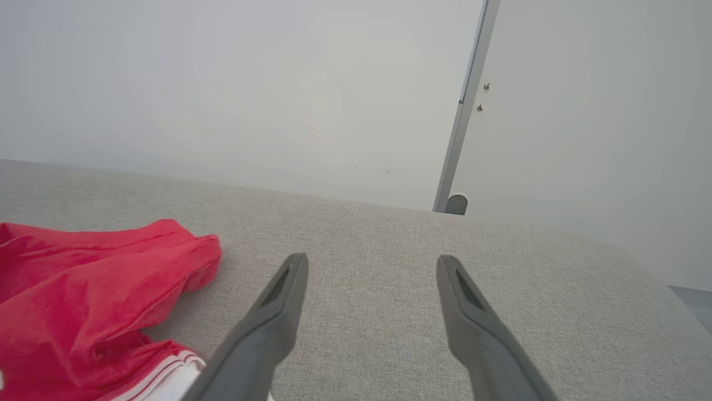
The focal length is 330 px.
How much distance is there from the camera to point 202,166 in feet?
2.13

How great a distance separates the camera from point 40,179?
0.41 meters

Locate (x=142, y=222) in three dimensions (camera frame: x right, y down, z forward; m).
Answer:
(-0.221, 0.023, 0.340)

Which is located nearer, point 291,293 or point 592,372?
point 291,293

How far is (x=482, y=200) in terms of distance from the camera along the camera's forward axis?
0.69 m

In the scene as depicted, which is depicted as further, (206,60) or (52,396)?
(206,60)

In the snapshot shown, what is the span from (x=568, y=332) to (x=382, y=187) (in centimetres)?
42.4

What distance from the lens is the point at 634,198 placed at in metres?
0.63

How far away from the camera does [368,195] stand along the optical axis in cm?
65.7

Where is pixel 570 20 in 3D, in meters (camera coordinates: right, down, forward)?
(0.334, -0.282, 0.489)

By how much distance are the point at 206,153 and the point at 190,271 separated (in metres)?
0.47

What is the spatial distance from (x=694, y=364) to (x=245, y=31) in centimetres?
67.3

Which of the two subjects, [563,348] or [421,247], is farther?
[421,247]

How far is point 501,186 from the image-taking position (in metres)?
0.67

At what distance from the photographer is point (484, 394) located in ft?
0.22

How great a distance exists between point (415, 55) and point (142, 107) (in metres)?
0.49

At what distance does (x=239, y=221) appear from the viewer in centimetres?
35.4

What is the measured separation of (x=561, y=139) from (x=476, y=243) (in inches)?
14.73

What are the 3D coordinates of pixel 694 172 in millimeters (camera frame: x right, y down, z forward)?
(655, -54, 583)

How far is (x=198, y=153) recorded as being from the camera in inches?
25.00

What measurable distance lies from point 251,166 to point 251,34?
0.24 m

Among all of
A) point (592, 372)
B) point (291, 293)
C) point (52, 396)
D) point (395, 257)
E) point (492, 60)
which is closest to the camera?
point (291, 293)

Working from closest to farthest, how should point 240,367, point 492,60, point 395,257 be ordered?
point 240,367 < point 395,257 < point 492,60
